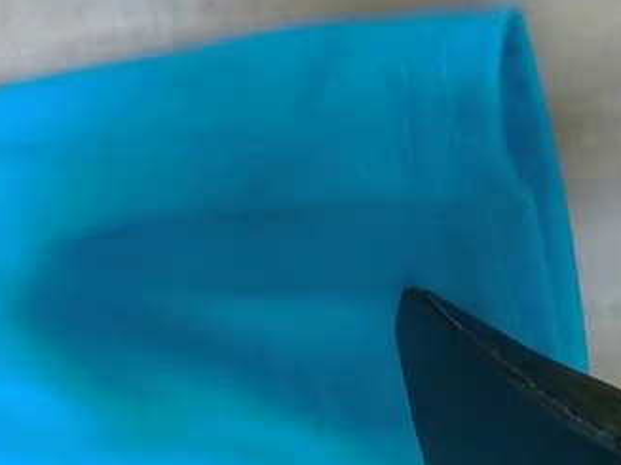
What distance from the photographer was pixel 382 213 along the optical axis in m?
0.149

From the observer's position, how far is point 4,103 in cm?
15.1

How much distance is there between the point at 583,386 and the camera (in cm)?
10.0

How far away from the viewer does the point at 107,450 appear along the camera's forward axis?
0.177 meters

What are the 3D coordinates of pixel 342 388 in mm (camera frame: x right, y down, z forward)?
(6, 33, 161)

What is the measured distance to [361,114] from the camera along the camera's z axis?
0.143 metres

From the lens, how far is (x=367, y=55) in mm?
140

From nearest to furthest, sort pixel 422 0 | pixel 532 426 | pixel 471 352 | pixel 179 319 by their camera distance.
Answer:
1. pixel 532 426
2. pixel 471 352
3. pixel 422 0
4. pixel 179 319

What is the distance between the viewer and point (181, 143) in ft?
0.489

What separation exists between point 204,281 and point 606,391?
0.083 meters

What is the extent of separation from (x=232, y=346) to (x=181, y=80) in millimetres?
57

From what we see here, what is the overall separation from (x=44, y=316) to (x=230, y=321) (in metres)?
0.044

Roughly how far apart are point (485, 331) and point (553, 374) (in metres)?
0.019

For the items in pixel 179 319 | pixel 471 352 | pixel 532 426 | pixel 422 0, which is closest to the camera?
pixel 532 426

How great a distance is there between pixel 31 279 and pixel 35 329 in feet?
0.040

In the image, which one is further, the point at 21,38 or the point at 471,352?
the point at 21,38

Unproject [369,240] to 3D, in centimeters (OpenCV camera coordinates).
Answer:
(1.1, 0.1, 15.1)

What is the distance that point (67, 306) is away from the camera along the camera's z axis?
163 millimetres

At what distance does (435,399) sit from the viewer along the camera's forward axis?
0.430ft

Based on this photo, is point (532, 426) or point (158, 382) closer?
point (532, 426)

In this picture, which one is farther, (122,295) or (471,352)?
(122,295)

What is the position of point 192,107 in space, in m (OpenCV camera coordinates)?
(-0.023, -0.025, 0.147)

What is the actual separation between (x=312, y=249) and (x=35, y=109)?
0.065 meters
